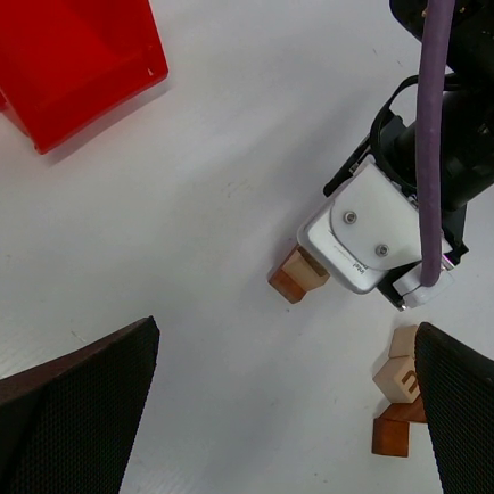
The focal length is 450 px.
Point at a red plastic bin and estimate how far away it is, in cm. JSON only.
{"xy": [56, 63], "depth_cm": 33.5}
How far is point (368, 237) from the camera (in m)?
0.190
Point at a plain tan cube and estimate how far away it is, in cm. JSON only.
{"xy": [395, 378], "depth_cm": 38.3}
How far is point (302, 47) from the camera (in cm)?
46.2
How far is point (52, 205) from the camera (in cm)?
31.5
